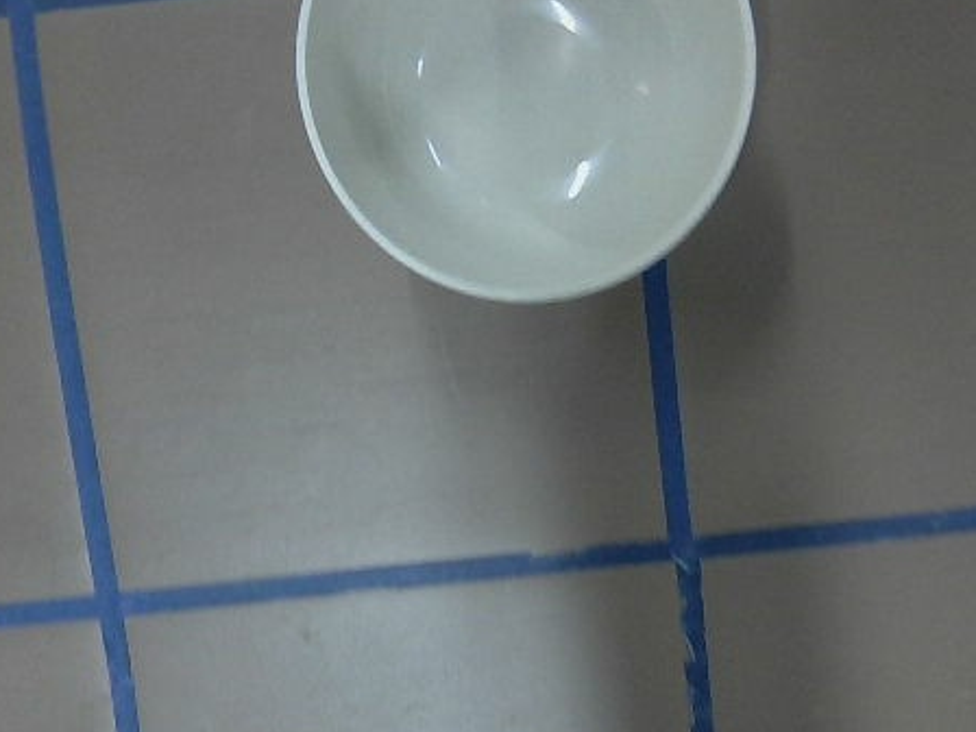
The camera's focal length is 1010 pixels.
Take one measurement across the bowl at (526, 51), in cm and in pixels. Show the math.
Physical span ≈ 14.8 cm
Edges: (299, 90), (752, 90)
Span in pixels = 752 − 299 = 453 px
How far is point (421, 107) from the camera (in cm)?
40.1
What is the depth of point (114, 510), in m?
0.42
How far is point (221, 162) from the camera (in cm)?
40.3
